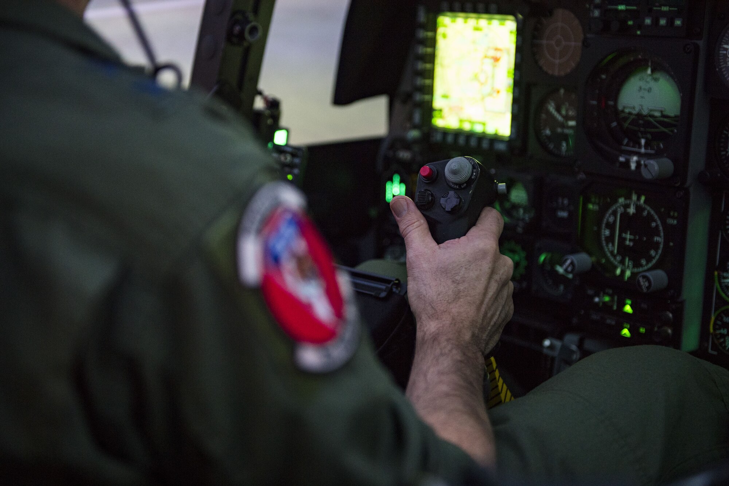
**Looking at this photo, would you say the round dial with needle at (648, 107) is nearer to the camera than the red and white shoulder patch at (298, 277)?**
no

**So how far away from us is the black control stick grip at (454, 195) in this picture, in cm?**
96.1 centimeters

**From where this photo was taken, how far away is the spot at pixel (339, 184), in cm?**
161.0 centimeters

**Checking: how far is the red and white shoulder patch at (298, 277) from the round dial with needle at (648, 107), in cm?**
67.4 centimeters

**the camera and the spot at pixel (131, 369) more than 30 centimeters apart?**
yes

